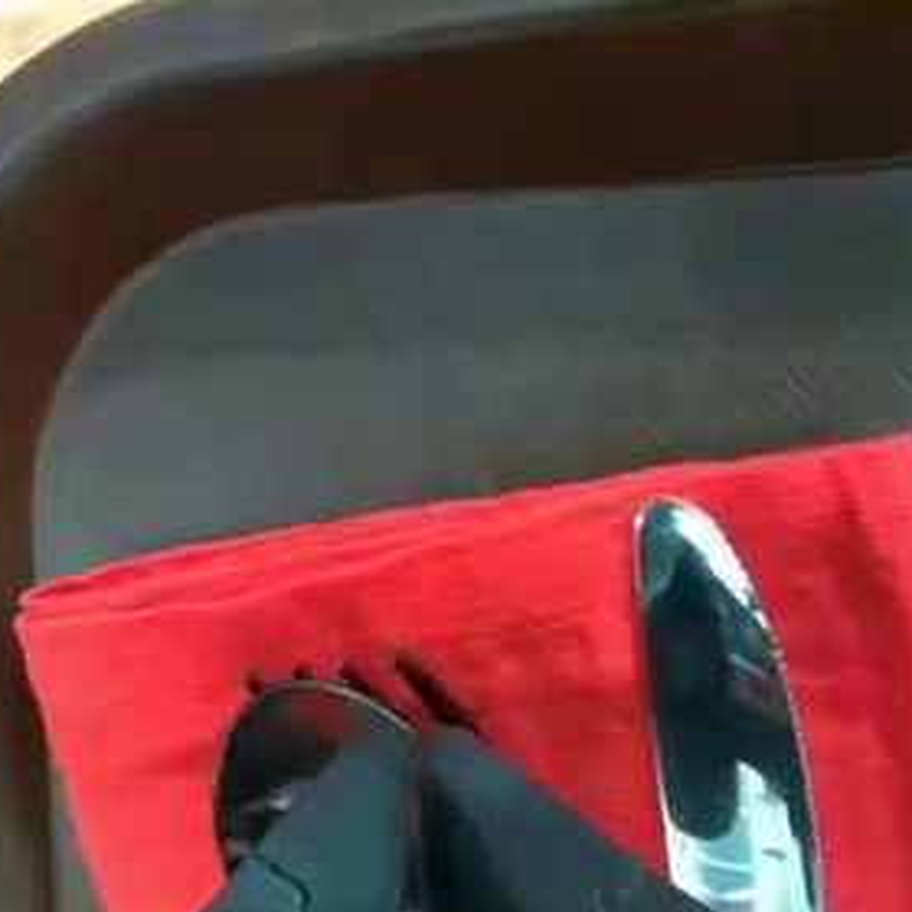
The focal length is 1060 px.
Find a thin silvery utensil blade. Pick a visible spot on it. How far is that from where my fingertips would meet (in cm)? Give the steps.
Where the fingertips would meet: at (423, 784), depth ≈ 11.0 cm
Thin silvery utensil blade: at (727, 750), depth ≈ 10.9 cm
Forward = object depth - fingertip depth = 10.9 - 11.0 = -0.1 cm
Right of the fingertips ≈ 3.1 cm
Down from the fingertips ≈ -0.3 cm
Straight-line distance = √(forward² + right² + down²) = √((-0.1)² + 3.1² + (-0.3)²) = 3.1 cm
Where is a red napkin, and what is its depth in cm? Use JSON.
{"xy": [482, 583], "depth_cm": 11.9}
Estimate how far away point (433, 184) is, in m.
0.126
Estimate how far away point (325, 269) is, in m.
0.134
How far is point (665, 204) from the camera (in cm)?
11.7
